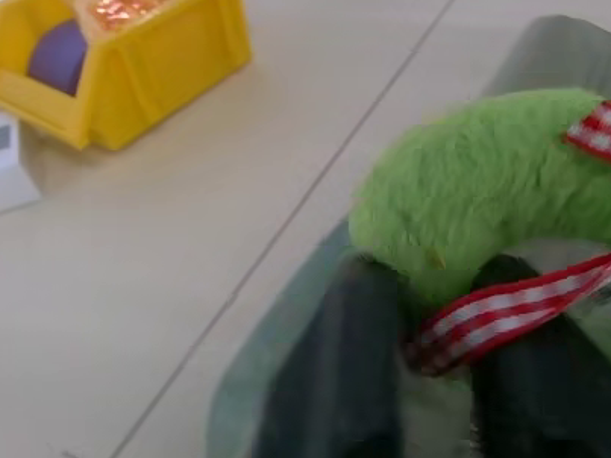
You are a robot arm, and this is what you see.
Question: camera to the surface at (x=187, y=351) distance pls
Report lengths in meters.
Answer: I'd estimate 0.316 meters.

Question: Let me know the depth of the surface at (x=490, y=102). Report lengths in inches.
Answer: Roughly 3.2 inches.

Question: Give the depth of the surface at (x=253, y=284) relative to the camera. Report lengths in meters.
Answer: Maybe 0.338 meters.

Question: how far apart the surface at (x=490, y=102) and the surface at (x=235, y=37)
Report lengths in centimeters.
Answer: Just about 41.4 centimeters.

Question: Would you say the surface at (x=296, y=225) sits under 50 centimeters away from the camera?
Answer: Yes

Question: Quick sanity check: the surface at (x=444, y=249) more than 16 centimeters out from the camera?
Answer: No

